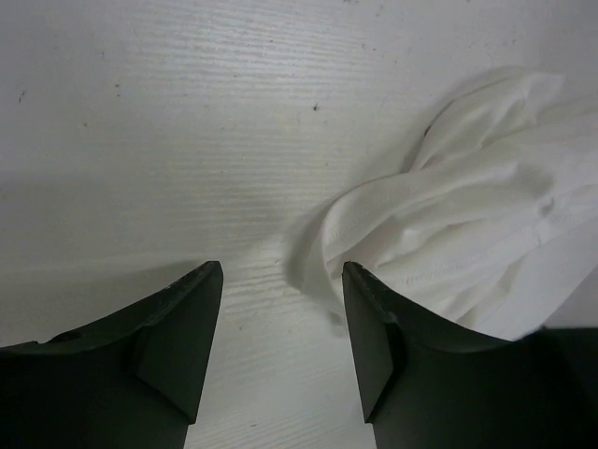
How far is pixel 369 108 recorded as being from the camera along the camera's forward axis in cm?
18.0

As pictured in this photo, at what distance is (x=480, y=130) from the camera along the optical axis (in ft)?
0.712

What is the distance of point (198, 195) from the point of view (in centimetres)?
15.4

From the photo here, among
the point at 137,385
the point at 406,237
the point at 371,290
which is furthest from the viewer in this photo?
the point at 406,237

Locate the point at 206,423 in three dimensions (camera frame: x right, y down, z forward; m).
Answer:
(-0.044, 0.098, 0.183)

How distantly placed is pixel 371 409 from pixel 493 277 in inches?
7.89

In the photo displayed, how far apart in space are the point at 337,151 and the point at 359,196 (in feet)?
0.089

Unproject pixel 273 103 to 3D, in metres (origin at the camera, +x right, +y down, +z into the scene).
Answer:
(-0.008, -0.055, 0.158)

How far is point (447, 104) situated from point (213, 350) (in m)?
0.180

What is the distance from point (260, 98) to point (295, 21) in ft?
0.117

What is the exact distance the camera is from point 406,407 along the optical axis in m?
0.070

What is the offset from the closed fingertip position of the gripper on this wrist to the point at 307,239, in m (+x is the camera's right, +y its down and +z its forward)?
(0.013, -0.011, 0.034)

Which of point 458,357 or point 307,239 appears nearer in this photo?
point 458,357

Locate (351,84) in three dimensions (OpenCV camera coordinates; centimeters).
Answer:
(2.8, -6.9, 17.2)

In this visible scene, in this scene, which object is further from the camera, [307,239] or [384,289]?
[307,239]

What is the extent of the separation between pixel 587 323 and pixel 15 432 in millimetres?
442

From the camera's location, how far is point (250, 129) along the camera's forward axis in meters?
0.157

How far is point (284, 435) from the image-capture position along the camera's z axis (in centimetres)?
20.9

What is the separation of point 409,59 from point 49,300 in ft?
0.640

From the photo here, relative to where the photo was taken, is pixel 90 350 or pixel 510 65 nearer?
pixel 90 350

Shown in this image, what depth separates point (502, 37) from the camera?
207mm

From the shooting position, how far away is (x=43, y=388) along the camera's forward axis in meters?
0.050

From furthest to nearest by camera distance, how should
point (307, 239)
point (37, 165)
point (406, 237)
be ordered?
point (406, 237) → point (307, 239) → point (37, 165)

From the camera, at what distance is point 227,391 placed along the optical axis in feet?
0.604

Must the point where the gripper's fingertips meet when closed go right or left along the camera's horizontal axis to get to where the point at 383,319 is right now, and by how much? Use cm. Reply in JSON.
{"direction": "right", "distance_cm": 2.6}

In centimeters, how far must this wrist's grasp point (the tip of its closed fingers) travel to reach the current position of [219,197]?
4.1

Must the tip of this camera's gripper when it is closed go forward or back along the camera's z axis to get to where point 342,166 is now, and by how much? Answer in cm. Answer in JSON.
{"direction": "forward", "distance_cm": 3.2}
